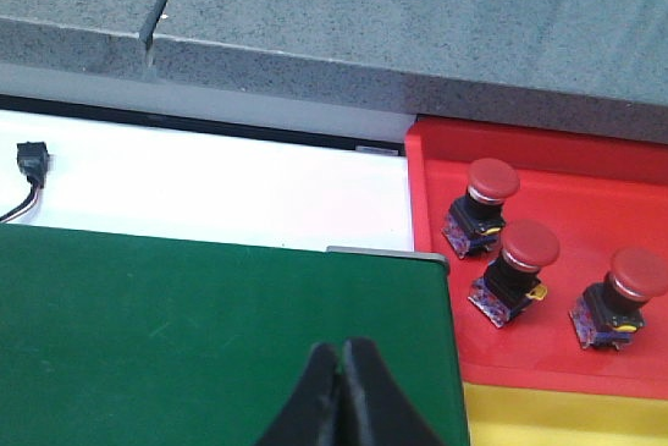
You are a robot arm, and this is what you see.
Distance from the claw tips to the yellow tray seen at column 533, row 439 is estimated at 12 inches.
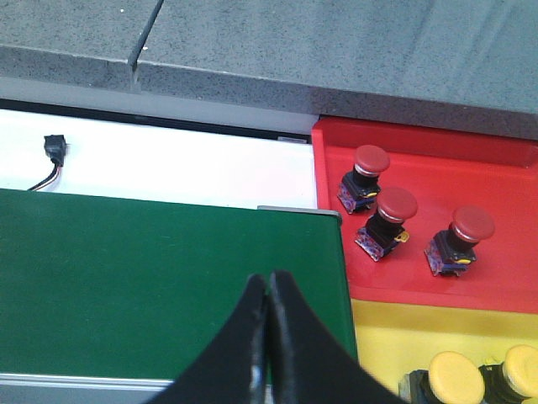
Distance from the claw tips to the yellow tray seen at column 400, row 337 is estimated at 12 inches.
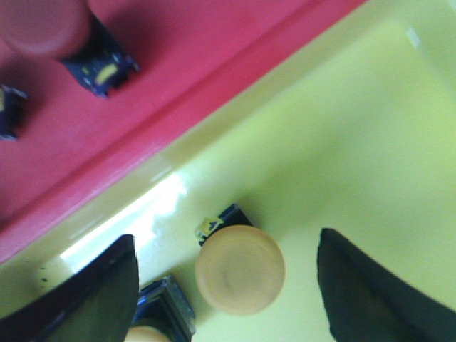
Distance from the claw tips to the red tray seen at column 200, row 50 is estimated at 6 inches.
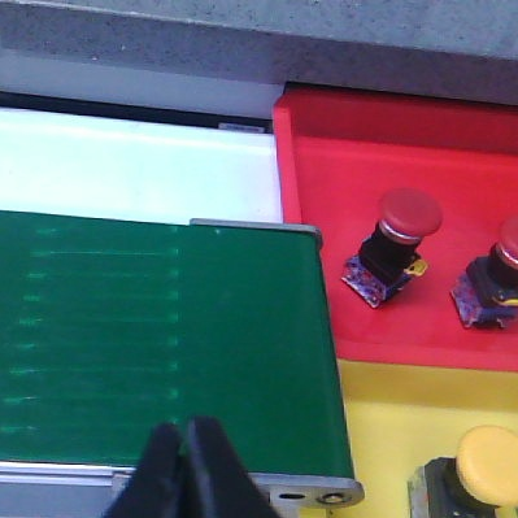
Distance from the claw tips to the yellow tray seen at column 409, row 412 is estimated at 12 inches.
